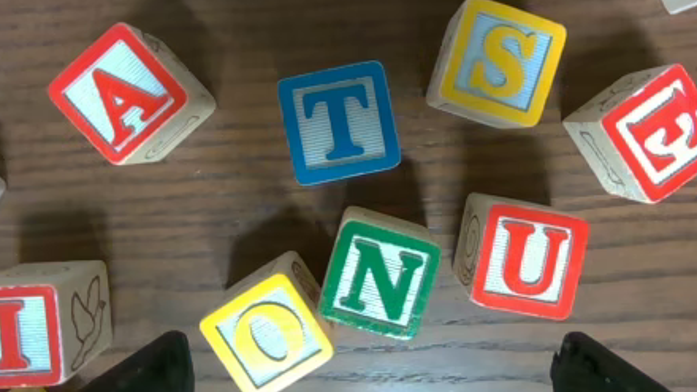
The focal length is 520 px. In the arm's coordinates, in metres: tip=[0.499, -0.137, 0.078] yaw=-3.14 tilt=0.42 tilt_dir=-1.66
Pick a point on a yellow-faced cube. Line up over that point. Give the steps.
Yellow-faced cube: at (501, 51)
Spot straight below the gripper: (358, 291)
Error right in the picture ~ 0.038 m
Error up in the picture ~ 0.068 m
Picture right, in the arm's axes = (cos(yaw), sin(yaw)) = (cos(-3.14), sin(-3.14)) = (-1.000, -0.002)
Picture up, in the arm's axes = (-sin(yaw), cos(yaw)) = (0.002, -1.000)
Move = error right * picture right + error up * picture up = 0.038 * (-1.000, -0.002) + 0.068 * (0.002, -1.000) = (-0.038, -0.068) m
New position = tip + move = (0.499, -0.137) + (-0.038, -0.068) = (0.461, -0.205) m
Distance to move = sqrt((-0.038)**2 + (-0.068)**2) = 0.078 m
Already lined up (within 0.02 m)? 0.078 >= 0.02, so no
